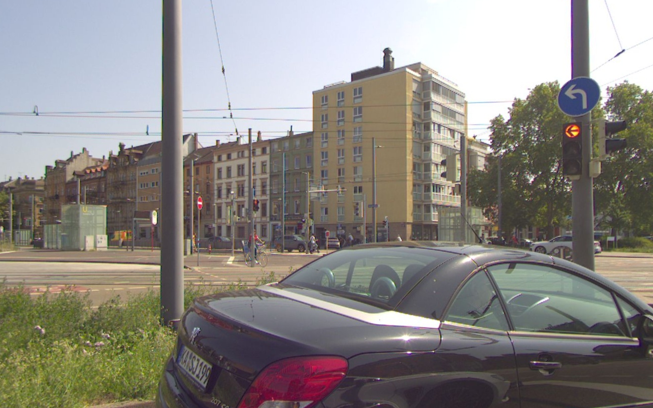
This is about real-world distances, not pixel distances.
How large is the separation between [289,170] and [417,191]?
20.5m

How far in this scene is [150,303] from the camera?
6.96 metres

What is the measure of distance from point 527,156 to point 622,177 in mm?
13285

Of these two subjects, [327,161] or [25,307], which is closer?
[25,307]

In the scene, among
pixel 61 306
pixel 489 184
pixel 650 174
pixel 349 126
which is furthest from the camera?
pixel 349 126

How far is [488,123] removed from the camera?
70.2 m

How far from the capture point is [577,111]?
8.40 meters

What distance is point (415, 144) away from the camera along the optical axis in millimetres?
69980

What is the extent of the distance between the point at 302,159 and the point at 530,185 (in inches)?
1261

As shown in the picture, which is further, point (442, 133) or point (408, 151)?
point (442, 133)

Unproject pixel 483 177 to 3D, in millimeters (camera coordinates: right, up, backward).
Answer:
(19586, 3153, -65378)

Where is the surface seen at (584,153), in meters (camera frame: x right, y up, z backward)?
(4.04, 0.75, -8.36)

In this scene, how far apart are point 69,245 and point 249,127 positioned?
25.3 m

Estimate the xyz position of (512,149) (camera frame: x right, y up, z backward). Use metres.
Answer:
(23.35, 6.54, -65.95)

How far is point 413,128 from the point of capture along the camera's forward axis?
2741 inches

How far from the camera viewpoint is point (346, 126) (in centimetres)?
7237

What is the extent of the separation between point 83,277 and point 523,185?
59972 millimetres

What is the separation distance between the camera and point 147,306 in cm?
707

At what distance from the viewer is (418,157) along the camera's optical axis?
7037 centimetres

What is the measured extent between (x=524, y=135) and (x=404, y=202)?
16728 mm

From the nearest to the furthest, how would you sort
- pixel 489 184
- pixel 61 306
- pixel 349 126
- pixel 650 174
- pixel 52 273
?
pixel 61 306 → pixel 52 273 → pixel 650 174 → pixel 489 184 → pixel 349 126

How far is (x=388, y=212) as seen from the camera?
222ft
